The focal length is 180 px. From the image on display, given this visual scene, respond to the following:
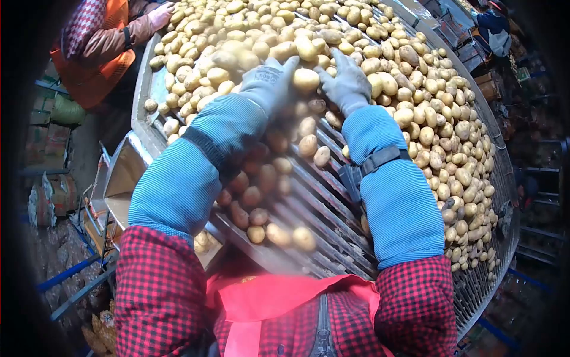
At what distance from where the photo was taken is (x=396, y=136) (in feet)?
0.820

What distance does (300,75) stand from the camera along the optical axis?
0.314 m

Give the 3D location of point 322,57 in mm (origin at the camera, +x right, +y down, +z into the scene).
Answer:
(59, -273, 325)

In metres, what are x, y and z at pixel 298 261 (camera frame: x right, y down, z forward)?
(0.008, 0.183, 0.408)

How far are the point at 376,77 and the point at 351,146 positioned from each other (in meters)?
0.199

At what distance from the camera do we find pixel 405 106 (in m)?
0.345

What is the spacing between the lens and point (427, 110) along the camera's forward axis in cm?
34.5

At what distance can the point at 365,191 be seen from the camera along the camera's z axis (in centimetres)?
26.9

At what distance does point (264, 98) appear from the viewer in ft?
0.901

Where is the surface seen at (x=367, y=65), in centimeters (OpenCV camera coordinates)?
(16.0, -26.1, 31.9)

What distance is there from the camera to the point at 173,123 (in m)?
0.348

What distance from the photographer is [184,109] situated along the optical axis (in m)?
0.351

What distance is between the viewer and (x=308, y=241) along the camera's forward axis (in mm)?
371
